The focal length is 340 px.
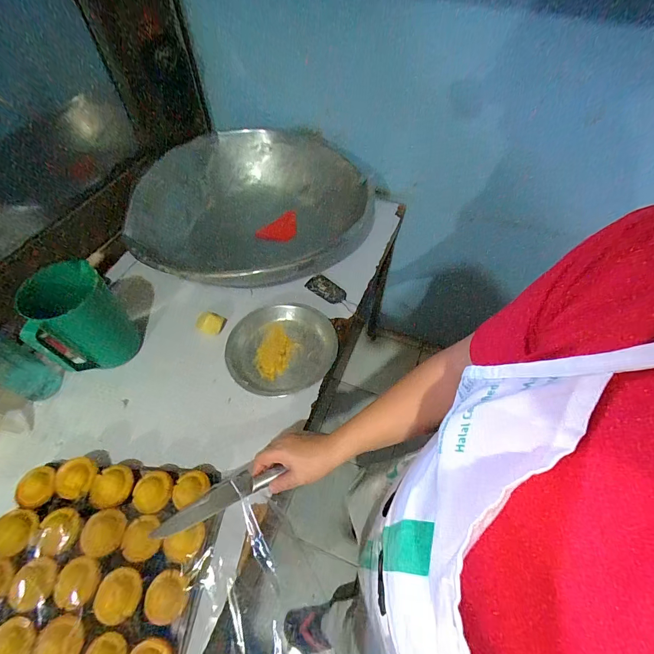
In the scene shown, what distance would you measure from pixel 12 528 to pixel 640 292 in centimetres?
85.2

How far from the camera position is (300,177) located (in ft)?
3.190

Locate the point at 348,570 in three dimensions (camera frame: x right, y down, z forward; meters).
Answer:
(0.071, 0.790, 1.098)

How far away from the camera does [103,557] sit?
51.4 cm

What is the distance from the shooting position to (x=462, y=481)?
0.763ft

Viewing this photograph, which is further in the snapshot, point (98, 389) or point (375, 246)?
point (375, 246)

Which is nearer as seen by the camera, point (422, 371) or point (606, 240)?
point (606, 240)

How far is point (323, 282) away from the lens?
2.758 feet

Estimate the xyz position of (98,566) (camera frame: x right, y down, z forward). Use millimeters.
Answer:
(-341, 358, 507)

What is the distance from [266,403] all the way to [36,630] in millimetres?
438

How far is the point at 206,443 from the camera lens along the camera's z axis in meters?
0.652

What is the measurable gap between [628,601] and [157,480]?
0.600 metres

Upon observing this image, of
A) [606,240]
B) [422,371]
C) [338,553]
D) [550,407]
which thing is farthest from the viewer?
[338,553]

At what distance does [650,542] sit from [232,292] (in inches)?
31.87

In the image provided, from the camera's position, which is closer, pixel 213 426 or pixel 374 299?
pixel 213 426

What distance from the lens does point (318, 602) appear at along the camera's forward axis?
3.413ft

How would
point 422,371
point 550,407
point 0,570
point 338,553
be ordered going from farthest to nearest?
point 338,553 → point 0,570 → point 422,371 → point 550,407

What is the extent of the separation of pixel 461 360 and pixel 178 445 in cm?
53.8

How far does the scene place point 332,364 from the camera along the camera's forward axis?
74.5cm

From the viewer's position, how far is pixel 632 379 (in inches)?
6.95

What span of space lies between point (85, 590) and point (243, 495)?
0.253 m

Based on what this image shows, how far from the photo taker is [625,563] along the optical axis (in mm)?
158

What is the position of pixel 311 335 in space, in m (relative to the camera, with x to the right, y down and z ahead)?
(-0.036, 0.020, 0.774)
